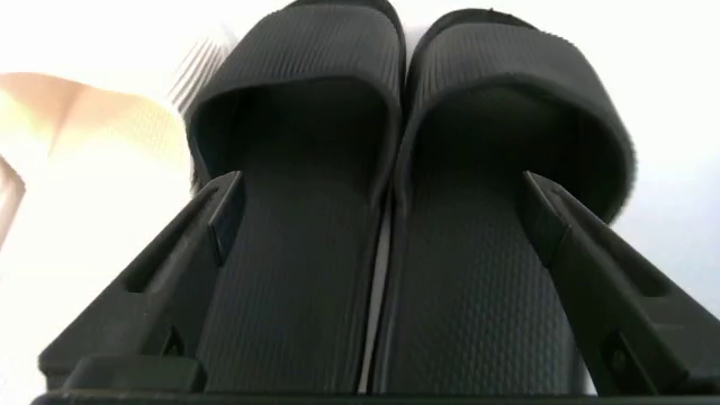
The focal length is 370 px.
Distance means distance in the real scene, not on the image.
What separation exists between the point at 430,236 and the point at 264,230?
0.309 feet

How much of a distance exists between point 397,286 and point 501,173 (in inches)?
3.43

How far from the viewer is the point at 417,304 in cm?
18.9

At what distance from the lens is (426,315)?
0.606 ft

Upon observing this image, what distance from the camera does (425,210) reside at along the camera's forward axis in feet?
0.692

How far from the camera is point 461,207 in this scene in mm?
209

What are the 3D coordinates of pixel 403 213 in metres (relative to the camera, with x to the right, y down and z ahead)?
(0.025, 0.007, 0.209)

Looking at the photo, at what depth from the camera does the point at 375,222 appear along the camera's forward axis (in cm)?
21.5

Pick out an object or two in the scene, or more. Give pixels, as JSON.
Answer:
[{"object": "black slippers", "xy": [484, 259]}]

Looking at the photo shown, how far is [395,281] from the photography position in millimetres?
196

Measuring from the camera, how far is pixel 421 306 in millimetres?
188

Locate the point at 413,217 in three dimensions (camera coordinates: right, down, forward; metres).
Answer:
(0.031, 0.009, 0.210)

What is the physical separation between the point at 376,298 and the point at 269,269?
61 millimetres

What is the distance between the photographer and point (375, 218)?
0.706 feet

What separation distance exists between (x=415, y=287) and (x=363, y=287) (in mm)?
28
